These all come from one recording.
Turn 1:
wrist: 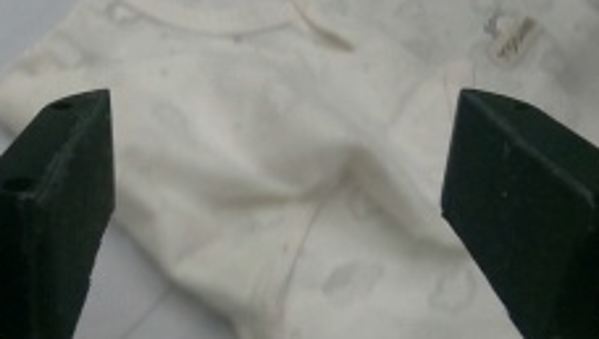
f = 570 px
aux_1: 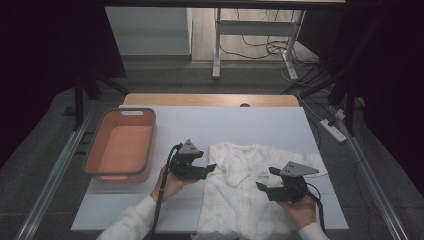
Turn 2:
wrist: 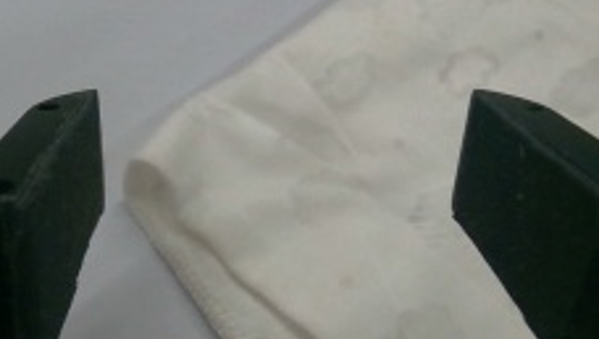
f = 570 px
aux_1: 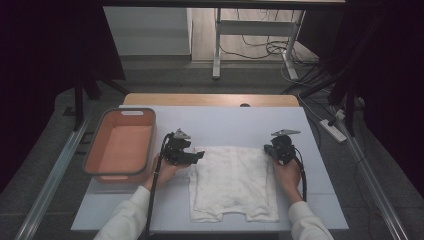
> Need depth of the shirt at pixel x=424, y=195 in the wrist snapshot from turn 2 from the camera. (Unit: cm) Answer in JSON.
{"result_cm": 16.0}
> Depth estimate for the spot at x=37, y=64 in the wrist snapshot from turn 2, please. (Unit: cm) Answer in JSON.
{"result_cm": 15.4}
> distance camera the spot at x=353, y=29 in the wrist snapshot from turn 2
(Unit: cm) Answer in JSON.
{"result_cm": 17.5}
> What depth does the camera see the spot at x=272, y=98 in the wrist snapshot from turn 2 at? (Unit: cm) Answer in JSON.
{"result_cm": 16.2}
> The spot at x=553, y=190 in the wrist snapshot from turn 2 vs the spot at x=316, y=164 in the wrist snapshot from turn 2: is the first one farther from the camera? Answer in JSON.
{"result": false}
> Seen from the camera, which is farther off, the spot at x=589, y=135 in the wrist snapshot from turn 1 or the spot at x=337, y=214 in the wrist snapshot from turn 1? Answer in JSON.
{"result": "spot at x=589, y=135 in the wrist snapshot from turn 1"}
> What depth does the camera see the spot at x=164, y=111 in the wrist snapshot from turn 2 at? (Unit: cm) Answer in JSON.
{"result_cm": 15.6}
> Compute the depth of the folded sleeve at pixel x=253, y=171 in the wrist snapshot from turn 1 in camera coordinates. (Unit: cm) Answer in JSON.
{"result_cm": 19.2}
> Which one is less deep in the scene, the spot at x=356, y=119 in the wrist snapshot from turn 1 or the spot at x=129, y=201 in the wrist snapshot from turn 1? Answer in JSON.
{"result": "spot at x=129, y=201 in the wrist snapshot from turn 1"}
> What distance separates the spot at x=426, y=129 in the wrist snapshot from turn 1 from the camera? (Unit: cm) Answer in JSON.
{"result_cm": 22.0}
